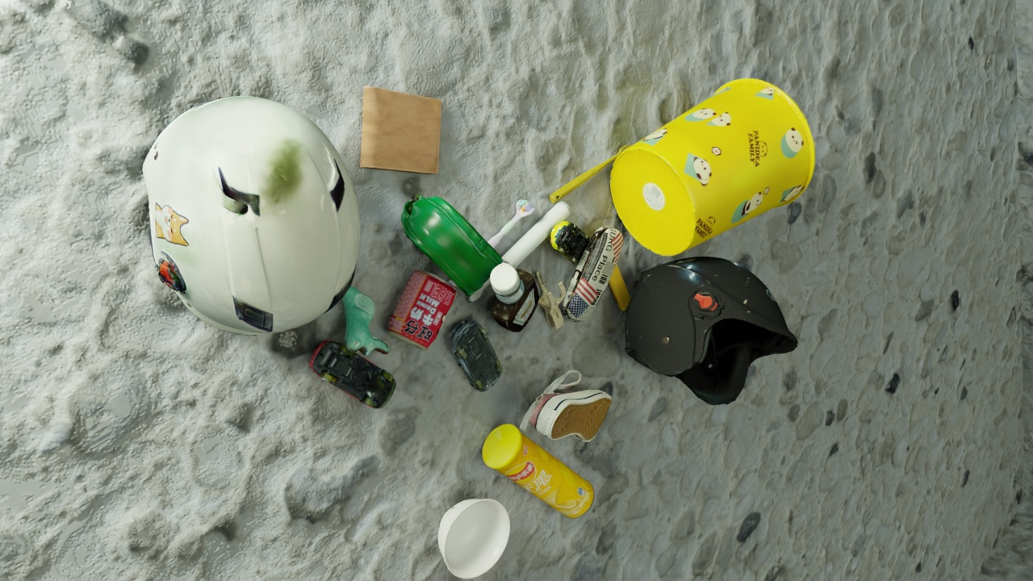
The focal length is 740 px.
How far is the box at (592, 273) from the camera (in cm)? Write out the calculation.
Opposite edges: (614, 227), (573, 320)
Physical span across the line of sight ≈ 16.2 cm
Apparent span = √((614 - 573)² + (320 - 227)²) = 102 px
Depth = focal length × physical span / apparent span = 740 × 16.2 / 102 = 117.5 cm
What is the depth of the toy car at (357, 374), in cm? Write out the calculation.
Opposite edges: (314, 350), (391, 397)
Physical span across the line of sight ≈ 11.5 cm
Apparent span = √((391 - 314)² + (397 - 350)²) = 90 px
Depth = focal length × physical span / apparent span = 740 × 11.5 / 90 = 94.6 cm
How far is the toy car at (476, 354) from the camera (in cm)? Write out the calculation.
Opposite edges: (459, 321), (491, 387)
Physical span across the line of sight ≈ 10.6 cm
Apparent span = √((491 - 459)² + (387 - 321)²) = 73 px
Depth = focal length × physical span / apparent span = 740 × 10.6 / 73 = 107.5 cm
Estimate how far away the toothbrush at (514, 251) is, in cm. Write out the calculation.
Opposite edges: (469, 299), (568, 204)
Physical span across the line of sight ≈ 20.3 cm
Apparent span = √((568 - 469)² + (299 - 204)²) = 137 px
Depth = focal length × physical span / apparent span = 740 × 20.3 / 137 = 109.6 cm
